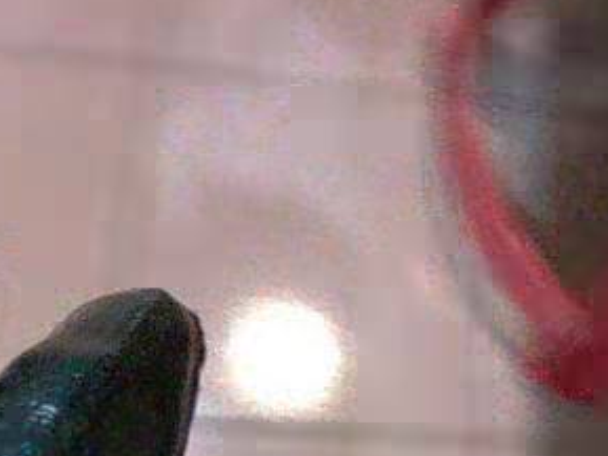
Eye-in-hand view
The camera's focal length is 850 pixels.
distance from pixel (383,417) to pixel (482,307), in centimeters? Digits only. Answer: 11.9
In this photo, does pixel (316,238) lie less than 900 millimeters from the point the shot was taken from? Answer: yes
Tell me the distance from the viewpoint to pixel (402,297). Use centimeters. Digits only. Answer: 67.1
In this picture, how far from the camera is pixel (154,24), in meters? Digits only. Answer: 0.748
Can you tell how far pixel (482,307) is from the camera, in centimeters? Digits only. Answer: 67.1
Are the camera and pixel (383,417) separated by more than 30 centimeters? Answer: yes
